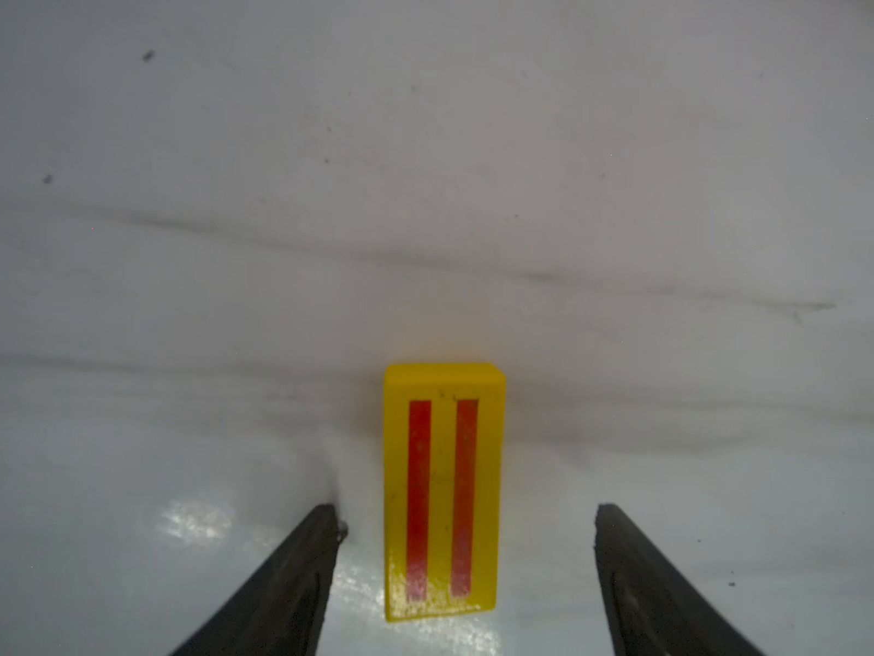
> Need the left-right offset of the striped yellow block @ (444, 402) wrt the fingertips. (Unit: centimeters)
0.5 cm left
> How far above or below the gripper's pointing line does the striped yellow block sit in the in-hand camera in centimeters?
3.5 cm up
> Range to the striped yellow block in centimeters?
8.4 cm
